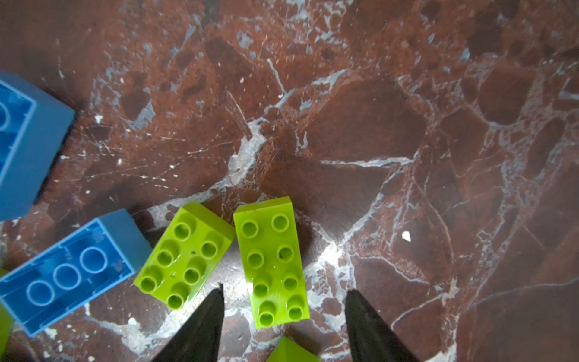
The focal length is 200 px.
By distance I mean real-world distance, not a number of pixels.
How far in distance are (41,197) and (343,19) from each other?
0.663ft

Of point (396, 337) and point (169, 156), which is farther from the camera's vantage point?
point (169, 156)

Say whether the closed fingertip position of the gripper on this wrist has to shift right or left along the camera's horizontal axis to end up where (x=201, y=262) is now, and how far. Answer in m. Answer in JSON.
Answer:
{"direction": "left", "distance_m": 0.044}

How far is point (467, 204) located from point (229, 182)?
15.5 cm

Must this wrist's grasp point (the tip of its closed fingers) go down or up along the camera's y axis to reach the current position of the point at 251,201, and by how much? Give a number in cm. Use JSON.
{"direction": "up", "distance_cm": 3.9}

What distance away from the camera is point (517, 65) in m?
0.125

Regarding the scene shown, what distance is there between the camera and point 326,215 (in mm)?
130

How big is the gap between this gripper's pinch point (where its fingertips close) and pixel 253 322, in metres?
0.058

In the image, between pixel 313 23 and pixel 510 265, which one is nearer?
pixel 313 23

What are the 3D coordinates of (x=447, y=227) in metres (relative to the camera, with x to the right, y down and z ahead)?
(0.110, 0.028, 0.135)

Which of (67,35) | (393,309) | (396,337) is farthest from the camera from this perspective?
(393,309)

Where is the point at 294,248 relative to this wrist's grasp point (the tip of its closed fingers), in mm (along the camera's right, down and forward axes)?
(6, -18, 12)

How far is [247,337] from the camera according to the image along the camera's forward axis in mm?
136

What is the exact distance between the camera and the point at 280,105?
0.397 feet

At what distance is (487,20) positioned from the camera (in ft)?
0.398

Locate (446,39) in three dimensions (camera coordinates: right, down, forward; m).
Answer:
(0.098, -0.080, 0.121)

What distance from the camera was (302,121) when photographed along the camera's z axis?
123 mm

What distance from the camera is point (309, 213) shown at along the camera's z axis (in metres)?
0.129

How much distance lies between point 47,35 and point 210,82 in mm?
89

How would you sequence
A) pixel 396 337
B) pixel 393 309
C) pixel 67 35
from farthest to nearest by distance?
pixel 393 309, pixel 67 35, pixel 396 337

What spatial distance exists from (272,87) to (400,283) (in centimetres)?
14.5

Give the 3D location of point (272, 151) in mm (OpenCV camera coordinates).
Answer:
(-6, -17, 124)

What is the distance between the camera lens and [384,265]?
0.445ft

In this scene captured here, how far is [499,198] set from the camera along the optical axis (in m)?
0.134

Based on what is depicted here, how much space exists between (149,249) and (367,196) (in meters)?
0.136

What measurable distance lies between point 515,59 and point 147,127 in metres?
0.225
